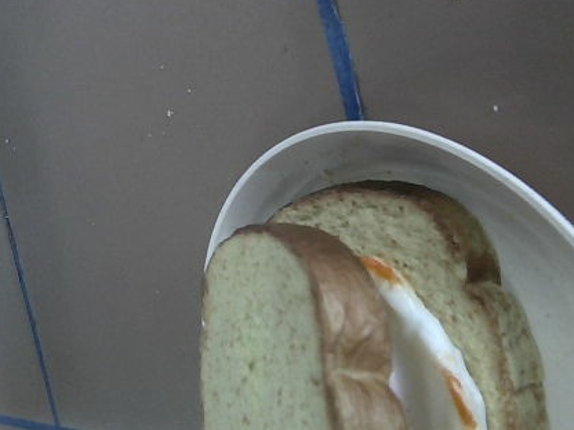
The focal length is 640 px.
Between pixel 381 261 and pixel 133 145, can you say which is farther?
pixel 133 145

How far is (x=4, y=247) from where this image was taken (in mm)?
562

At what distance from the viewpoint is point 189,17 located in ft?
1.02

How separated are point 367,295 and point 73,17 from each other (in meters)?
0.31

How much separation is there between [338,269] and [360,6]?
117mm

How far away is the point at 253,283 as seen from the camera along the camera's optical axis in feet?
0.59

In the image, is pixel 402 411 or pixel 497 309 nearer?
pixel 402 411

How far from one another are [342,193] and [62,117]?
0.894ft

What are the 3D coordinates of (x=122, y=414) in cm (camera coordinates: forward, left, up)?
(45.0, 11.5, -13.9)

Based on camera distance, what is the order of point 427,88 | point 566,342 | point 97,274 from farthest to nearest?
point 97,274 > point 427,88 > point 566,342

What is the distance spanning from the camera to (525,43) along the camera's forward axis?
0.19 m

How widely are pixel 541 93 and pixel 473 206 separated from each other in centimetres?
4.1

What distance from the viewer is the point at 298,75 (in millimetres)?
263

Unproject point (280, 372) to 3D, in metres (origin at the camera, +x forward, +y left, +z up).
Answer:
(0.167, 0.002, -0.041)

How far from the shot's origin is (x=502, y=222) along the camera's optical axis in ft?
0.66

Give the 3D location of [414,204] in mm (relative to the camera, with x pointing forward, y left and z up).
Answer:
(206, -41, 3)

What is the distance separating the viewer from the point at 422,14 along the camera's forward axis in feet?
0.71

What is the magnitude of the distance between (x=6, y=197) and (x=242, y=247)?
1.372 feet

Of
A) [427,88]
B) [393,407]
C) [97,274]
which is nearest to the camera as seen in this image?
[393,407]

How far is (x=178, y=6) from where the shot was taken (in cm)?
31.5

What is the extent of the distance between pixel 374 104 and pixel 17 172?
36.7 centimetres

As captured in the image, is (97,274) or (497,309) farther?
(97,274)

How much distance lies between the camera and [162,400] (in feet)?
1.33
